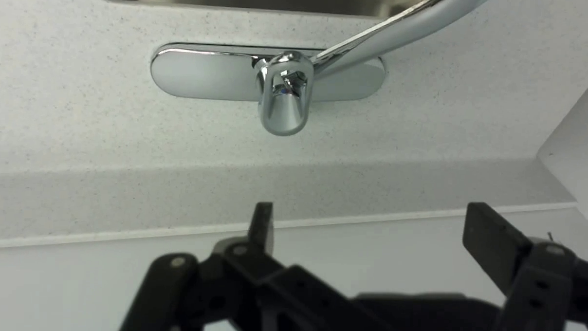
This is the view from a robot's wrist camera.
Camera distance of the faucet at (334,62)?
30.3 centimetres from the camera.

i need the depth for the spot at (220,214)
42.2 centimetres.

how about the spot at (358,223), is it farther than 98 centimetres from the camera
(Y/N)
N

